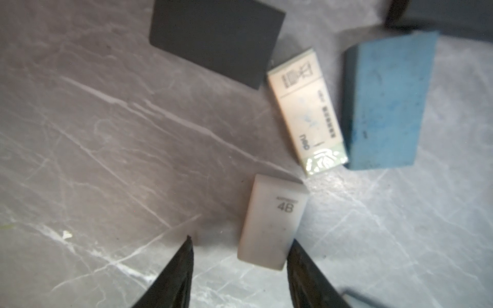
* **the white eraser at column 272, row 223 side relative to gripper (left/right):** right
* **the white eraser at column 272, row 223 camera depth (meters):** 0.081
